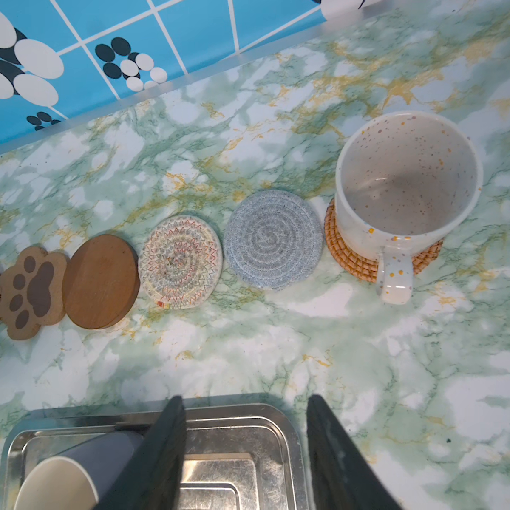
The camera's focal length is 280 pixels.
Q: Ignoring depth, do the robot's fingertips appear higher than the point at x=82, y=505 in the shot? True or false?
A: True.
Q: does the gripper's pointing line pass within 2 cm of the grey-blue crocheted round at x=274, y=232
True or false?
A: False.
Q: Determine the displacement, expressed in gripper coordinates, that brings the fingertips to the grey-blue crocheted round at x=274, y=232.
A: Right 3.8 cm; down 3.5 cm; forward 22.2 cm.
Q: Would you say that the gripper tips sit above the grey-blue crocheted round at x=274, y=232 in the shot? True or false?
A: False.
